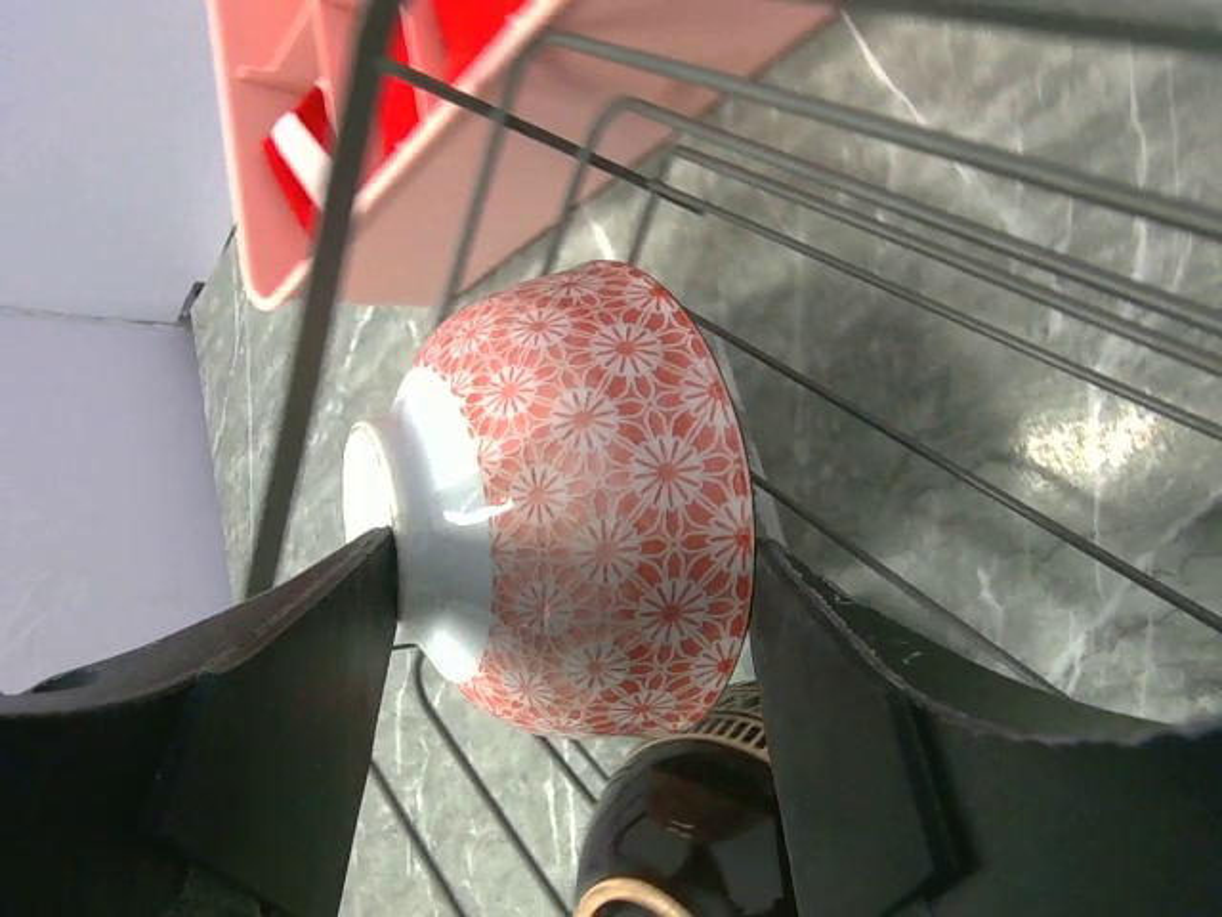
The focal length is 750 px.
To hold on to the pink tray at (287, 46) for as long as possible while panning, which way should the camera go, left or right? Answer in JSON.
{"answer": "left"}
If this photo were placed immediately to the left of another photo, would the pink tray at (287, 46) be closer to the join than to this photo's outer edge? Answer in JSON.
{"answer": "no"}
